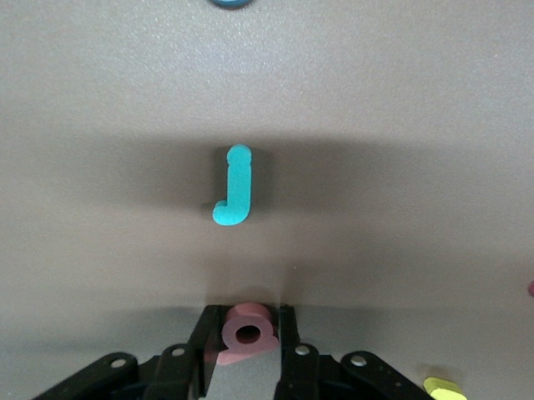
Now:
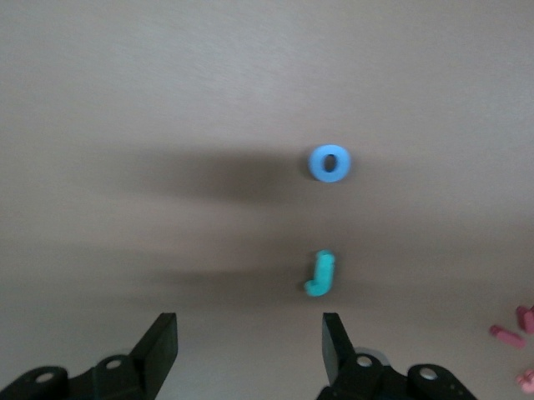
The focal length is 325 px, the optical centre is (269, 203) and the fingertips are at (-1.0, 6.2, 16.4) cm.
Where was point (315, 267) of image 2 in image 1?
[227, 177]
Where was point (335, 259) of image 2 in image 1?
[252, 156]
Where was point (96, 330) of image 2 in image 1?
out of view
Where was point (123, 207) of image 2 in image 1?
out of view
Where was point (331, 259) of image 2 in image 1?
[247, 157]
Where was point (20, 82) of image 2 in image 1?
out of view
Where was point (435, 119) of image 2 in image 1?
out of view
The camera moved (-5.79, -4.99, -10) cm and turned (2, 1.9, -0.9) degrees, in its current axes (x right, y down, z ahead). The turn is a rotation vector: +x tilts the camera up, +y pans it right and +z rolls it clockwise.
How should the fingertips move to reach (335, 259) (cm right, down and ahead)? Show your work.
Match in image 1: (252, 156)
Lens distortion: small
Without the rotation = (252, 156) rotated by (-2, -1.9, 0.9) degrees = (242, 167)
Shift in x = 242 - 335 = -93 px
Pixels from centre = 242 - 269 = -27 px
Depth = (focal length × move right - pixels from centre × move ahead) / shift = (325 × (-5.79) - (-27) × (-10)) / (-93) = (-1881.75 - 270) / (-93) = -2151.75 / (-93) = 23.1 cm
Right of the camera = (x - centre x) × depth / focal length = (335 - 269) × 23.1 / 325 = 4.7 cm
Down from the camera = (y - centre y) × depth / focal length = (259 - 203) × 23.1 / 325 = 4.0 cm
From the fingertips = (right, down, depth) - fingertips = (4.7, 4.0, 23.1) - (-1.0, 6.2, 16.4) = (5.7, -2.2, 6.7) cm
Between the fingers? no
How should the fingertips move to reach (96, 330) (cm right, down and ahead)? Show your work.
Match in image 1: out of view, so can't triangulate
Depth by eye ≈ 23.0 cm
Right of the camera ≈ -12.4 cm
Down from the camera ≈ 9.1 cm
From the fingertips = (right, down, depth) - fingertips = (-12.4, 9.1, 23.0) - (-1.0, 6.2, 16.4) = (-11.4, 2.9, 6.6) cm
Between the fingers? no
